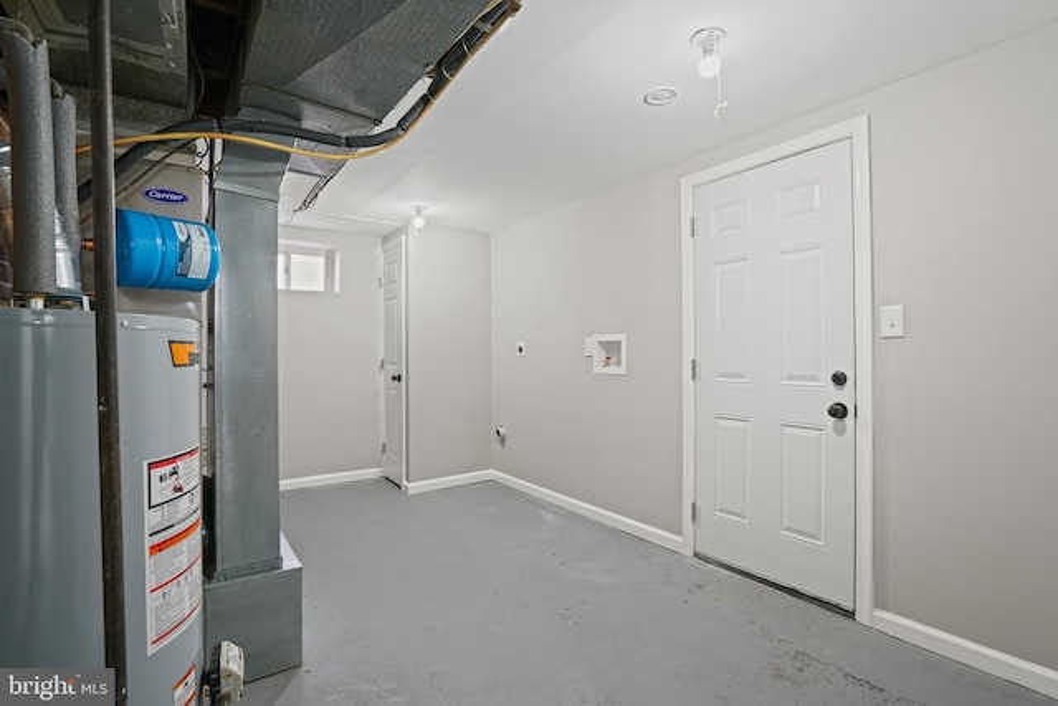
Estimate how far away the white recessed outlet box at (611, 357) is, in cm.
349.0
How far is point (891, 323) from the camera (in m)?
2.092
